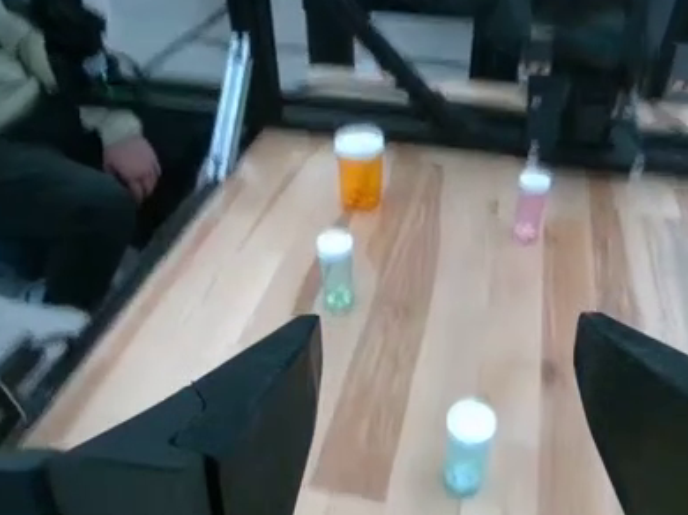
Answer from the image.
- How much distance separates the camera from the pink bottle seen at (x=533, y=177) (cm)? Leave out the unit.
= 49.0
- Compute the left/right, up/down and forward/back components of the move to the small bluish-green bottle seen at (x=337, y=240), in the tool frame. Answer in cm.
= left by 5.6, down by 9.3 and forward by 29.7
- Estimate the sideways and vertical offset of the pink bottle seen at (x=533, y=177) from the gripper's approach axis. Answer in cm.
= right by 10.5 and down by 6.6
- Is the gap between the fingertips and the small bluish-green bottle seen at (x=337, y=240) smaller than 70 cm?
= yes
